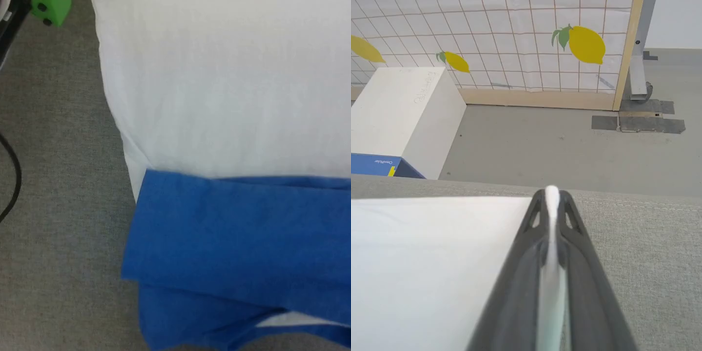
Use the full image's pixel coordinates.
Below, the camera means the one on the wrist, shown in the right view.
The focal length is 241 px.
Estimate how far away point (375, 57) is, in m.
0.65
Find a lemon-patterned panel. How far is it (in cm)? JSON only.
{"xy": [475, 39], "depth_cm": 55.4}
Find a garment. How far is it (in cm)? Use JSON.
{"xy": [369, 263], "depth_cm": 18.1}
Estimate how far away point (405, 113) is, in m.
0.58
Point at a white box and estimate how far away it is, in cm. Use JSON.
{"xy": [398, 121], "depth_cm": 56.8}
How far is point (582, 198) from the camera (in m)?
0.22
